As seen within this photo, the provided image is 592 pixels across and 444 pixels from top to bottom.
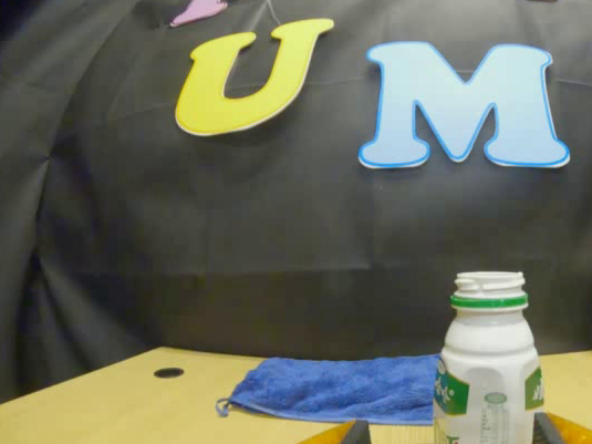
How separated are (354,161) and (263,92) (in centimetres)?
26.1

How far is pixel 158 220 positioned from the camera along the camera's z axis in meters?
0.760

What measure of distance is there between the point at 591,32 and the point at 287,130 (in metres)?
0.726

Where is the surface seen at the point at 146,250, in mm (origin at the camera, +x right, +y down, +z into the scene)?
(-355, 56, 771)

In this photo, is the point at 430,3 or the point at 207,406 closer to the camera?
the point at 207,406

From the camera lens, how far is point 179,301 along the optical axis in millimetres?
737

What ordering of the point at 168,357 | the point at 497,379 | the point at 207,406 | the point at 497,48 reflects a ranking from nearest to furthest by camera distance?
1. the point at 497,379
2. the point at 207,406
3. the point at 497,48
4. the point at 168,357

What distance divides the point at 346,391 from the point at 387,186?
0.380 meters

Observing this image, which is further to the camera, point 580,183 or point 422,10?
point 422,10

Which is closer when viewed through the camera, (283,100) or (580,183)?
(580,183)

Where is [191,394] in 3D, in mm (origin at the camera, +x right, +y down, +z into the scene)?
(-194, 282, 492)

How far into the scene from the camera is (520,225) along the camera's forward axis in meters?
0.526

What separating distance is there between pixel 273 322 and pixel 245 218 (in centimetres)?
22.5

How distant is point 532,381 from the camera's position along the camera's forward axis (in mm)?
126

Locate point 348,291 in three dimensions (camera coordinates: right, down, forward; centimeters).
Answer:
(8.9, 13.8, 61.5)

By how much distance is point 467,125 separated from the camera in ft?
1.858

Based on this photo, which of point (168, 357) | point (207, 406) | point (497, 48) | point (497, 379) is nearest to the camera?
point (497, 379)

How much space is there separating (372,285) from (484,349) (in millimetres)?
472

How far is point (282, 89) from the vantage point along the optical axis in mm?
676

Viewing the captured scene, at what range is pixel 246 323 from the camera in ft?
2.237

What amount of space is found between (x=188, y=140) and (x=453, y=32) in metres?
0.596

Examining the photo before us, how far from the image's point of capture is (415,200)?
58.5 cm

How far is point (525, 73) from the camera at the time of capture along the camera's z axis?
1.773 ft
